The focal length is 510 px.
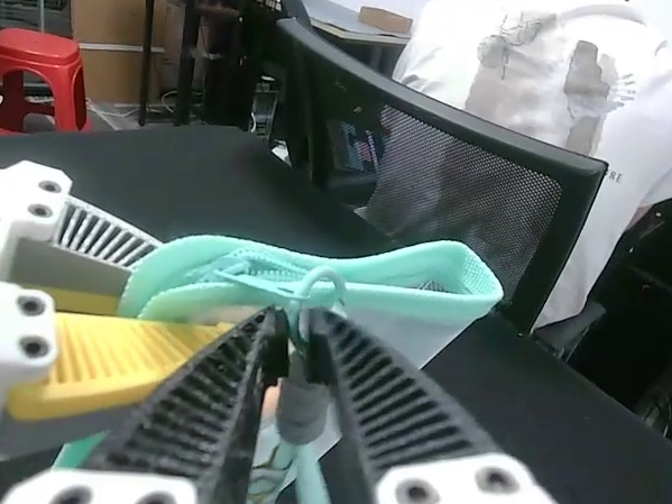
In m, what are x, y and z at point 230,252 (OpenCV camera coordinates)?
(-0.030, 0.000, 0.143)

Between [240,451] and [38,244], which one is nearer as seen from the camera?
[240,451]

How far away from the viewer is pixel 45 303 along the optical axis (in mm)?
111

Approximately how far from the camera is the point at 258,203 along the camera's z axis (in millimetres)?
591

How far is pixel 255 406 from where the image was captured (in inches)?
4.15

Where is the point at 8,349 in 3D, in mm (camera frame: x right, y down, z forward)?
(-61, 18, 96)

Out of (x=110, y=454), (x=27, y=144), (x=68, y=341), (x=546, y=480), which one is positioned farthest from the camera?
(x=27, y=144)

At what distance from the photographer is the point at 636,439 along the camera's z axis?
431 mm

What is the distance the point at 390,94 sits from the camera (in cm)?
56.2

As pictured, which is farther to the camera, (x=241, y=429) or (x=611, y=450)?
(x=611, y=450)

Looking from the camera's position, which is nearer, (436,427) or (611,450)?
(436,427)

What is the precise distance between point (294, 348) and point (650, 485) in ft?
1.29

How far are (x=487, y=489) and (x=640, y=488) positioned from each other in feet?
1.31

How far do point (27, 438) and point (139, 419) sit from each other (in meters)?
0.04

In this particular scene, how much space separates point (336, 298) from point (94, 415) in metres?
0.07

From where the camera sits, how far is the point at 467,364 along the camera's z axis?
0.45 metres

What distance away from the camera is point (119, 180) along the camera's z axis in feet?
1.84

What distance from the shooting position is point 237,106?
4.982ft

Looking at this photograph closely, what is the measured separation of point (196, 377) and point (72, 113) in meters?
1.29

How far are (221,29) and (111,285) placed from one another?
4.654 feet

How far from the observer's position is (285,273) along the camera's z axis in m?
0.14

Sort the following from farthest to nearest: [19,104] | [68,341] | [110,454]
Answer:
[19,104] > [68,341] > [110,454]

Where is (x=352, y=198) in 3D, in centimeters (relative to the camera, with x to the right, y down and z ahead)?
(2.5, -7.9, 74.7)
